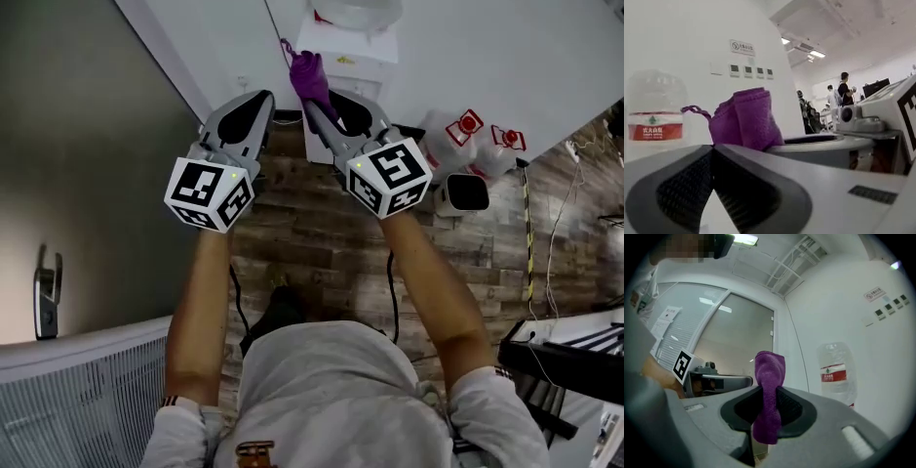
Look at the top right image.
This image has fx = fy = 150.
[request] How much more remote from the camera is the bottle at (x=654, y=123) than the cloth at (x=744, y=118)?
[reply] That's about 0.28 m.
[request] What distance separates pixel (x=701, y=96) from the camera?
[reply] Somewhere near 0.82 m.
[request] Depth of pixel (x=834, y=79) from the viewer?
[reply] About 5.90 m.
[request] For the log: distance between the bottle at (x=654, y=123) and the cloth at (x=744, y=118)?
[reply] About 0.45 m.
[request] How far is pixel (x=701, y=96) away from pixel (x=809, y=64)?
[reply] roughly 5.77 m
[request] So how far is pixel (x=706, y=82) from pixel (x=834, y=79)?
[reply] About 5.90 m.
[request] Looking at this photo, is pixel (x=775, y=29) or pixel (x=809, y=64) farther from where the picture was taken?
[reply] I think pixel (x=809, y=64).
